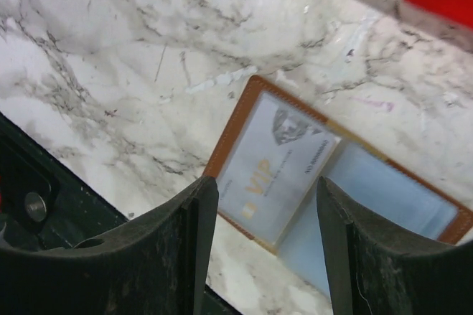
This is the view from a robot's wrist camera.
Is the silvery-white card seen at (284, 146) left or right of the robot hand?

right

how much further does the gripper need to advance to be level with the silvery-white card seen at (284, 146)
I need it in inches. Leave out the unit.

1.9

